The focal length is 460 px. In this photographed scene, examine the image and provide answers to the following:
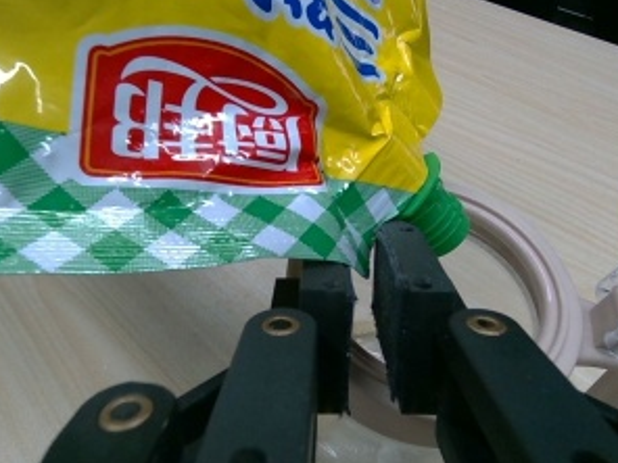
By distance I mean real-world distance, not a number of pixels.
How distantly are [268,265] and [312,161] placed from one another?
0.16 meters

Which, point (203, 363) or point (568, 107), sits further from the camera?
point (568, 107)

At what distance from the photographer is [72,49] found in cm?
6.9

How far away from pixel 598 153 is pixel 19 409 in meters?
0.38

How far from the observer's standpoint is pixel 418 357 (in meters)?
0.08

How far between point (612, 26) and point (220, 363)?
2.05 m

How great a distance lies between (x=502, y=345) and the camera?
0.07 meters

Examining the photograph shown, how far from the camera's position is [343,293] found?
0.08 metres

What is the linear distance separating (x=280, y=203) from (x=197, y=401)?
3.5 cm

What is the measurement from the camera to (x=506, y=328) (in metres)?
0.07

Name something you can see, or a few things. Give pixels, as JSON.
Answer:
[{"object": "beige ring-shaped lid", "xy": [545, 288]}]

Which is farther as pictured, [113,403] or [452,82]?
[452,82]

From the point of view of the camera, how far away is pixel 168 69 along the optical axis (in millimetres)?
75

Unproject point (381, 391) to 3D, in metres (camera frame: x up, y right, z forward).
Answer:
(-0.031, 0.014, 0.089)

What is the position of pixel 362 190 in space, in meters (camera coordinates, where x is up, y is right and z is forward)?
(0.008, 0.011, 0.093)

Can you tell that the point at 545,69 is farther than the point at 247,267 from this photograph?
Yes

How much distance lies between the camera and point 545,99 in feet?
1.22

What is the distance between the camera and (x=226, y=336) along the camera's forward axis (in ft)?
0.69
